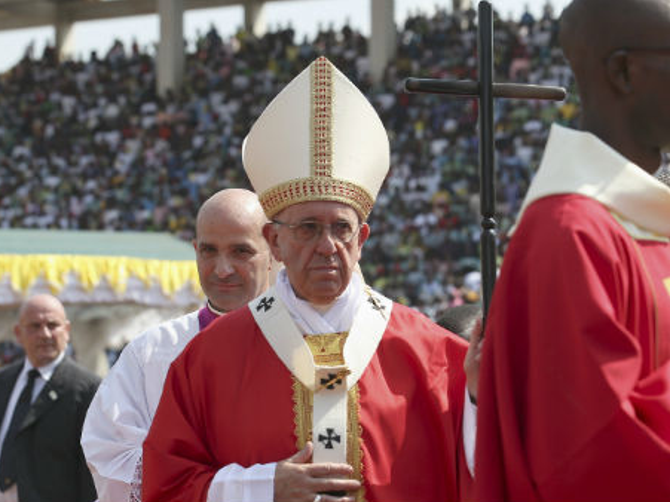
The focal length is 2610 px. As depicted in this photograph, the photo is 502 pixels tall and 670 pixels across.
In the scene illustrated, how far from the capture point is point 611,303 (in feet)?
14.3

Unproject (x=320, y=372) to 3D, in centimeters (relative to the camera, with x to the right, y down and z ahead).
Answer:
(-4, 30, 648)

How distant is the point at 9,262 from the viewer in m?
27.3

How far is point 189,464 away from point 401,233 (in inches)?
1429

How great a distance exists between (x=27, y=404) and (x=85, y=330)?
15.0 metres

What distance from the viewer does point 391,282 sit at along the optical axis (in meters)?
39.7

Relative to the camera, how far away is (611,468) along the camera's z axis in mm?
4221

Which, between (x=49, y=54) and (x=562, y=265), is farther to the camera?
(x=49, y=54)

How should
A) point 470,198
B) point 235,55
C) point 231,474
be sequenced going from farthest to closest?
1. point 235,55
2. point 470,198
3. point 231,474

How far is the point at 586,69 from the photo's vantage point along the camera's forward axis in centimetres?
490

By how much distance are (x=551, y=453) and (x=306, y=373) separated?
225 centimetres

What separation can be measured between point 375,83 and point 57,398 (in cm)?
3993

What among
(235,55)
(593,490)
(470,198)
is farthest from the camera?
(235,55)

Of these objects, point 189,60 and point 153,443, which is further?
point 189,60

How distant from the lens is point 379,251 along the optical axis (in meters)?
41.8

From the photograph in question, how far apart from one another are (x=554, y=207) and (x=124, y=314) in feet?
79.3

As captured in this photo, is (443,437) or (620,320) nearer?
(620,320)

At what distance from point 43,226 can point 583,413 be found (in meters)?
48.9

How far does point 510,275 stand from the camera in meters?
4.63

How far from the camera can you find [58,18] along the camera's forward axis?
68.7 metres

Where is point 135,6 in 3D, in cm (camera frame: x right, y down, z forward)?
(-506, -621, 6632)

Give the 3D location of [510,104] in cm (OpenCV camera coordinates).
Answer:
(311, -259, 4615)

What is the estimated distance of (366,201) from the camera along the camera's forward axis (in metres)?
6.94
